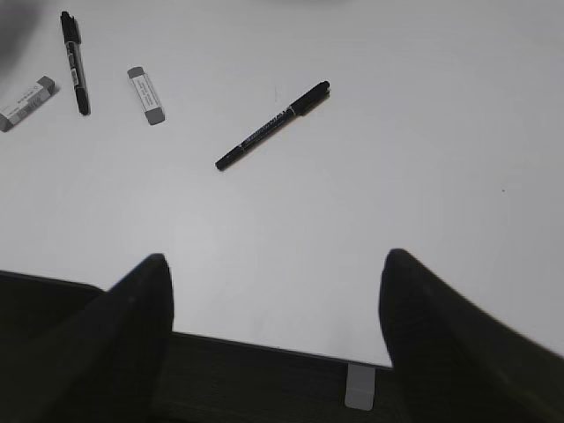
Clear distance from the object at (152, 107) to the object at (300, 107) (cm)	7.3
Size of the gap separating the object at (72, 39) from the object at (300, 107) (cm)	13.5
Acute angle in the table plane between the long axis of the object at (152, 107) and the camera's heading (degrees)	26
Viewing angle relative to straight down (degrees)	26
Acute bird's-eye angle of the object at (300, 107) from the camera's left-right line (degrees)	42
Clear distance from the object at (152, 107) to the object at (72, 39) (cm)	3.9
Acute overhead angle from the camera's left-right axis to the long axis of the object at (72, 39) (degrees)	71
